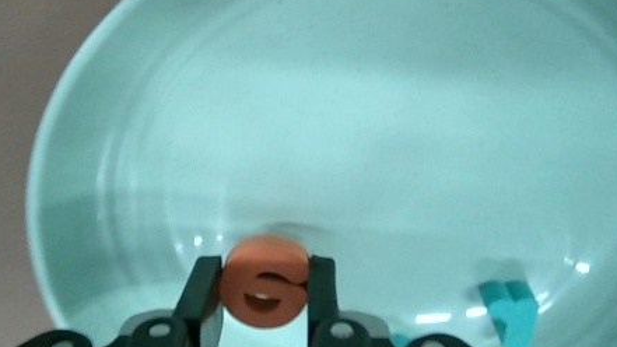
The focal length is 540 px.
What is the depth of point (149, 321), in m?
0.12
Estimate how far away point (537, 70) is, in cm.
14.1
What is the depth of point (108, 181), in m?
0.16
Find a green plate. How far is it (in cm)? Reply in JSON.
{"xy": [412, 37], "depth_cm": 14.0}
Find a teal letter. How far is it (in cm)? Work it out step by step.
Pixel: (509, 312)
Opposite edges: (492, 323), (537, 303)
Apparent size = √((537 - 492)² + (323 - 303)²) = 49 px
True size ≈ 1.5 cm
Distance = focal length · true size / apparent size = 540 · 1.5 / 49 = 16.5 cm
